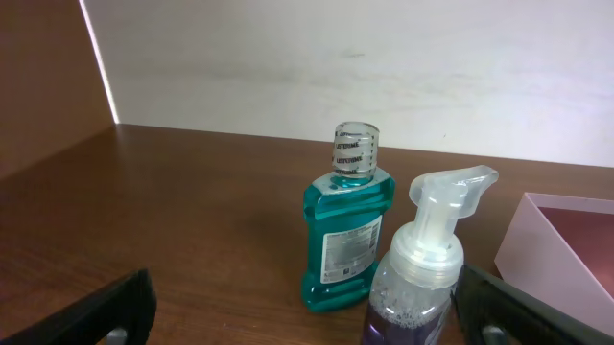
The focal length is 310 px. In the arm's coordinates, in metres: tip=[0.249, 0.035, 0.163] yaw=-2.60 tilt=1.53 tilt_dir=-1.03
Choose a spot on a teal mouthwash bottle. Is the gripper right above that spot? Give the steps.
Teal mouthwash bottle: at (344, 230)
Where the gripper would land: below the image
Error right in the image ≈ 0.030 m
Error up in the image ≈ 0.123 m
Image right, in the arm's axes = (cos(yaw), sin(yaw)) = (cos(-2.60), sin(-2.60)) = (-0.857, -0.516)
Image up, in the arm's axes = (-sin(yaw), cos(yaw)) = (0.516, -0.857)
Move = error right × image right + error up × image up = 0.030 × (-0.857, -0.516) + 0.123 × (0.516, -0.857) = (0.038, -0.121) m
New position = tip + move = (0.249, 0.035) + (0.038, -0.121) = (0.287, -0.086) m
Distance to move = √(0.038² + (-0.121)²) = 0.127 m
Lined up (within 0.02 m)? 0.127 ≥ 0.02, so no
